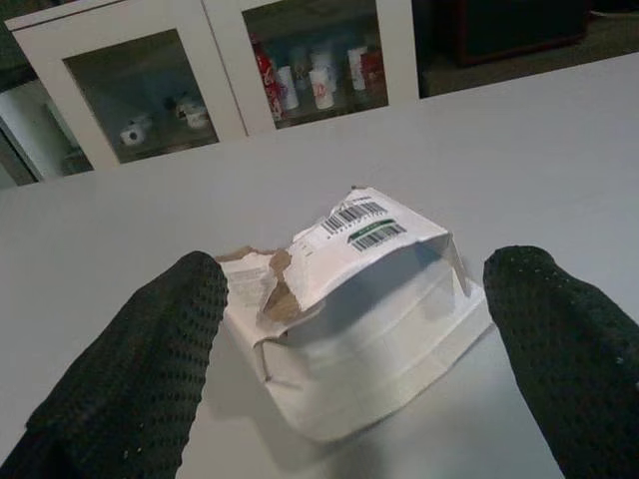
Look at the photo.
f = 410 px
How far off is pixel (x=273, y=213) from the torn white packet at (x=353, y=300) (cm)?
11.8 cm
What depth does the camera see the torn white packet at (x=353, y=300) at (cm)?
17.4 cm
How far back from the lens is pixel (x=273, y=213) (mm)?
272 mm
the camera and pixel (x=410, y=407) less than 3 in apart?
No
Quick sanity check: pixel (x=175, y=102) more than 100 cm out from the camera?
No
